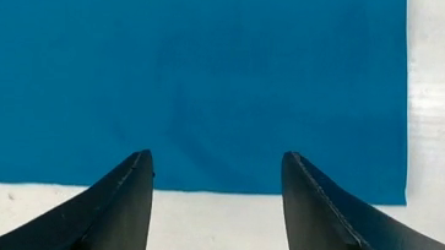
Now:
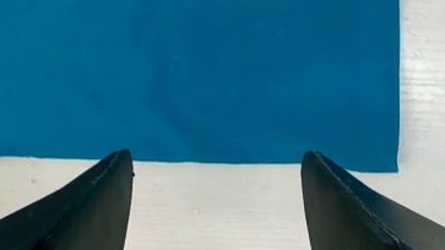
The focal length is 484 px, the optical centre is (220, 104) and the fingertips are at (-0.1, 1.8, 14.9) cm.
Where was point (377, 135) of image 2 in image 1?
[385, 167]
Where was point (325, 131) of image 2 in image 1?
[335, 163]
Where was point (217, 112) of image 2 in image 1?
[232, 144]
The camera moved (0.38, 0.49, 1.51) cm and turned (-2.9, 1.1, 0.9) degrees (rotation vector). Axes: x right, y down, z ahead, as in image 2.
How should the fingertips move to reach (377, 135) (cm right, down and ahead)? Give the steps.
Same point in image 1: (385, 167)
Lens distortion: small
With the camera's turn undone = (385, 167) rotated by (2.9, -1.1, -0.9) degrees = (375, 139)
Parallax in y = 139 - 135 = 4 px, too small to triangulate
Depth by eye: about 26.1 cm
Right of the camera = (x - centre x) * depth / focal length = (377 - 220) * 26.1 / 484 = 8.5 cm
Down from the camera = (y - centre y) * depth / focal length = (135 - 104) * 26.1 / 484 = 1.7 cm
Offset = (right, down, depth) - fingertips = (8.5, 1.7, 26.1) - (-0.1, 1.8, 14.9) = (8.6, -0.1, 11.2) cm
Would closing now pinch that exact spot? no
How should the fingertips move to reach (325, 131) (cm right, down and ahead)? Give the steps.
Same point in image 1: (335, 163)
Lens distortion: small
With the camera's turn undone = (335, 163) rotated by (2.9, -1.1, -0.9) degrees = (325, 136)
Parallax in y = 136 - 131 = 5 px, too small to triangulate
Depth by eye: about 26.5 cm
Right of the camera = (x - centre x) * depth / focal length = (325 - 220) * 26.5 / 484 = 5.7 cm
Down from the camera = (y - centre y) * depth / focal length = (131 - 104) * 26.5 / 484 = 1.5 cm
Offset = (right, down, depth) - fingertips = (5.7, 1.5, 26.5) - (-0.1, 1.8, 14.9) = (5.8, -0.3, 11.6) cm
Would closing now pinch that exact spot? no
